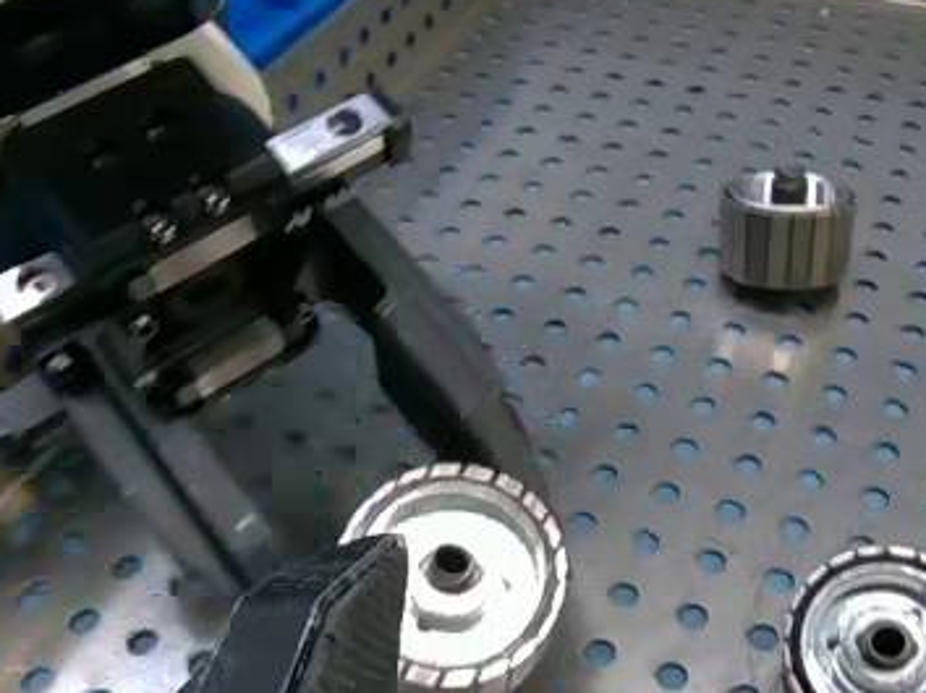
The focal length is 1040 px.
A gripper closing on the metal roller at 788,220 needs an opening of about 1.4 inches.
The distance between the lens and the metal roller at 788,220 is 10.8 inches.
